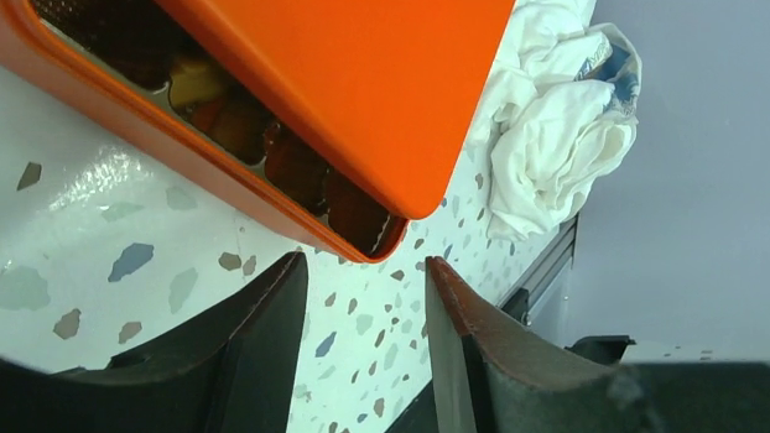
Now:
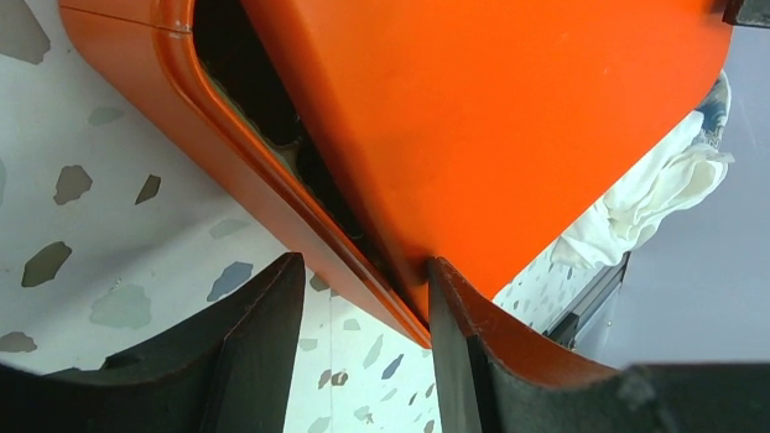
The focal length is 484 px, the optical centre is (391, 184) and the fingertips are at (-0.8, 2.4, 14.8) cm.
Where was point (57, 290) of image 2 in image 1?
out of view
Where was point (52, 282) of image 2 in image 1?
out of view
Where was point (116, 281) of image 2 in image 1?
[6, 264]
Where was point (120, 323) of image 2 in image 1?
[16, 305]
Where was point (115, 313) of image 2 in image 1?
[9, 295]
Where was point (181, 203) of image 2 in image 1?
[66, 188]
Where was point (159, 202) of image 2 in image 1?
[42, 187]
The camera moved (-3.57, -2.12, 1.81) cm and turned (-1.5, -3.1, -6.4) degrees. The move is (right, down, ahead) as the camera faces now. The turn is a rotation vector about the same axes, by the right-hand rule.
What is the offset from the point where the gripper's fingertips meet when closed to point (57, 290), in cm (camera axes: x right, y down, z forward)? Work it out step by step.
Match in image 1: out of view, so can't triangulate
Estimated depth ≈ 13.3 cm
Right of the camera = (x - centre x) × depth / focal length = (57 - 391) × 13.3 / 484 = -9.2 cm
Down from the camera = (y - centre y) × depth / focal length = (290 - 184) × 13.3 / 484 = 2.9 cm
From the fingertips = (right, down, depth) - fingertips = (-9.2, 2.9, 13.3) - (-0.8, 2.4, 14.8) = (-8.4, 0.5, -1.5) cm
Between the fingers? no
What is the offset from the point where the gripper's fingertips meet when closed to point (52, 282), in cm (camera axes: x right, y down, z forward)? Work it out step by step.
Match in image 1: out of view, so can't triangulate
Estimated depth ≈ 13.1 cm
Right of the camera = (x - centre x) × depth / focal length = (52 - 391) × 13.1 / 484 = -9.2 cm
Down from the camera = (y - centre y) × depth / focal length = (282 - 184) × 13.1 / 484 = 2.7 cm
From the fingertips = (right, down, depth) - fingertips = (-9.2, 2.7, 13.1) - (-0.8, 2.4, 14.8) = (-8.4, 0.3, -1.7) cm
Between the fingers? no
